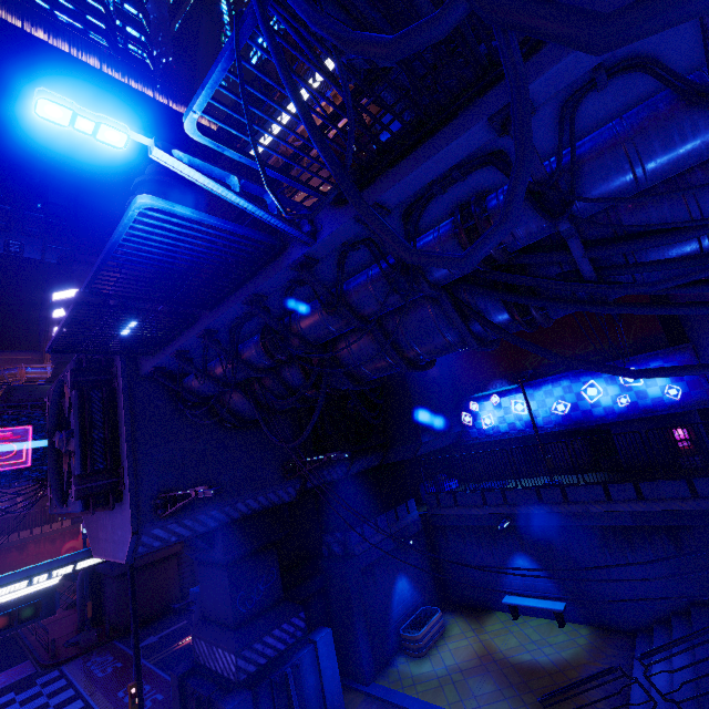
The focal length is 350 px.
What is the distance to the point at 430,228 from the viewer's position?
589 cm

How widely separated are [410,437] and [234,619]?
38.9ft

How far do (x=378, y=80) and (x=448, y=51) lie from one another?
1.09 meters

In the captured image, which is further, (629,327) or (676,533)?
(629,327)

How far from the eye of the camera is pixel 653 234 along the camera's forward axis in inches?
171

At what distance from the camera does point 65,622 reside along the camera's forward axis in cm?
2728

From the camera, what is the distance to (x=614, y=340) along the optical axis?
1942cm

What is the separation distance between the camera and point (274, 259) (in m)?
6.17

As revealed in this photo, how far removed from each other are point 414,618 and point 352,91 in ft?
62.0

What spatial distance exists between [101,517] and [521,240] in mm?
13475

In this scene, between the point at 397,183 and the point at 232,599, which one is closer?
the point at 397,183

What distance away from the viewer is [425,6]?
447 cm

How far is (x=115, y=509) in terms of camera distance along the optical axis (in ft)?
32.9

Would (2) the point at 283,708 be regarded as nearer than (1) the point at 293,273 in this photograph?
No

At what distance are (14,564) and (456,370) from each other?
48.3 meters

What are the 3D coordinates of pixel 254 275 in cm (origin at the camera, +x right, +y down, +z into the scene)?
(-186, -147, 656)

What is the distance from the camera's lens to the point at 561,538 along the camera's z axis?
14625 mm

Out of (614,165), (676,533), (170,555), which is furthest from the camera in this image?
(170,555)

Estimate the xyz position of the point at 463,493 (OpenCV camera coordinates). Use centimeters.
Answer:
(538, 685, 1747)

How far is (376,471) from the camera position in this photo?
20.2 m

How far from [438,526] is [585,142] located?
1820cm

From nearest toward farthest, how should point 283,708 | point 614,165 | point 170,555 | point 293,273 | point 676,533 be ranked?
point 614,165 → point 293,273 → point 283,708 → point 676,533 → point 170,555

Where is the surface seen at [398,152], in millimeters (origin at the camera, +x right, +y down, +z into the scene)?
(540, -2495, 4375)
